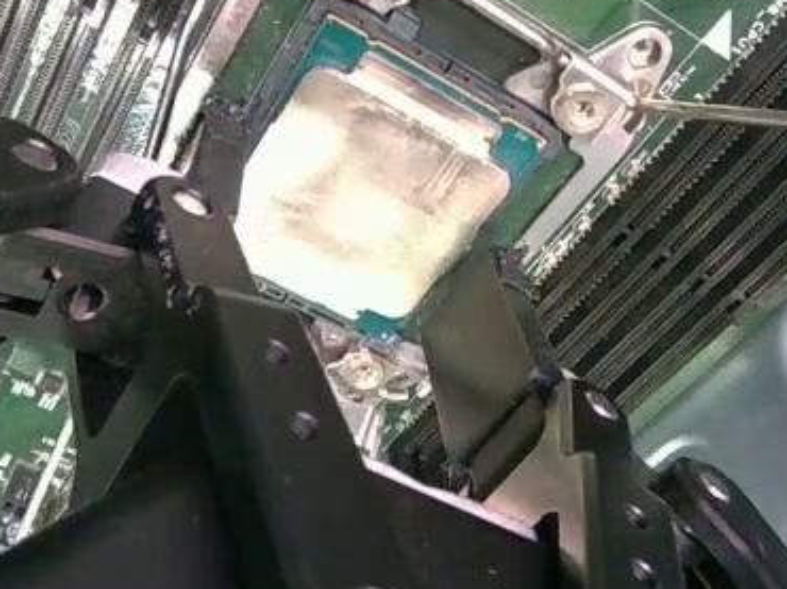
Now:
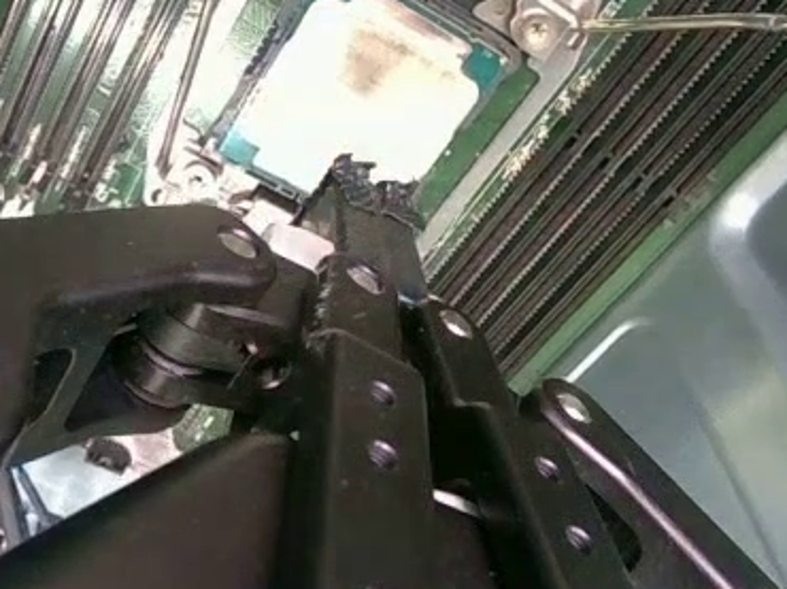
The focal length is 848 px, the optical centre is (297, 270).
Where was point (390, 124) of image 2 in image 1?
[400, 217]
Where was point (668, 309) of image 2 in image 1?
[731, 431]
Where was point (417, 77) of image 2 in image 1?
[434, 164]
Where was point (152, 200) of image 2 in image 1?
hidden
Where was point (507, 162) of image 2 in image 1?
[540, 258]
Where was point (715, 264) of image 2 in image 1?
[786, 375]
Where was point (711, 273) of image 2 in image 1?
[780, 384]
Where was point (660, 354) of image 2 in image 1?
hidden
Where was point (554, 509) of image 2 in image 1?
on the gripper
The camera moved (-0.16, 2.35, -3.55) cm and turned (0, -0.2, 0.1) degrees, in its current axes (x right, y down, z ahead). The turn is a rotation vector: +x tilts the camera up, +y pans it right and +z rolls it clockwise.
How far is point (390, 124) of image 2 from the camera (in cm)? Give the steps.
Match in image 1: (400, 217)
Lens distortion: small
Without the rotation = (400, 217) rotated by (0, 0.2, -0.1) degrees = (403, 217)
Shift in y = 217 − 124 = 93 px
Pixels from centre = 217 − 270 = -53 px
Depth = (focal length × move down − pixels from centre × move ahead) ÷ shift = (848 × 2.35 − (-53) × (-3.55)) ÷ 93 = (1992.8 − 188.15) ÷ 93 = 1804.65 ÷ 93 = 19.4 cm
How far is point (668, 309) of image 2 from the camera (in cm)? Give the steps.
Match in image 1: (731, 431)
Lens distortion: small
Without the rotation = (731, 431) rotated by (0, 0.2, -0.1) degrees = (735, 431)
Shift in y = 431 − 309 = 122 px
Pixels from centre = 431 − 270 = 161 px
Depth = (focal length × move down − pixels from centre × move ahead) ÷ shift = (848 × 2.35 − 161 × (-3.55)) ÷ 122 = (1992.8 − (-571.55)) ÷ 122 = 2564.35 ÷ 122 = 21.0 cm
